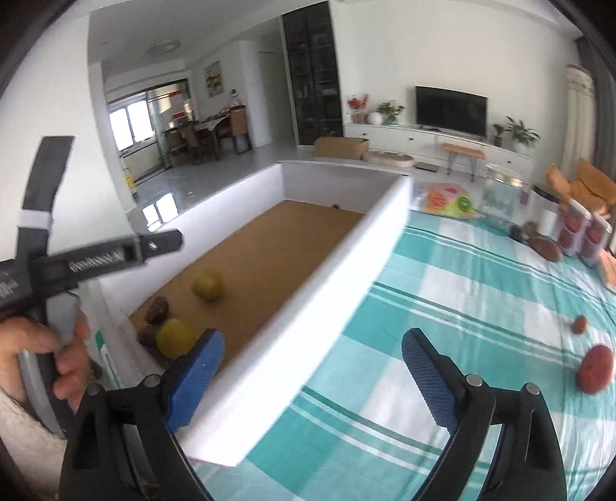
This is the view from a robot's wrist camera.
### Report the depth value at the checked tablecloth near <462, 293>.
About 27.5 cm

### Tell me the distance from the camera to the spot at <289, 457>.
About 15.5 cm

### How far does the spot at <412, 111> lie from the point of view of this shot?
About 219.9 cm

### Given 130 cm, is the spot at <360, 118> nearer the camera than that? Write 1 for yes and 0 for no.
0

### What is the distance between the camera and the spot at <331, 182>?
About 46.0 cm

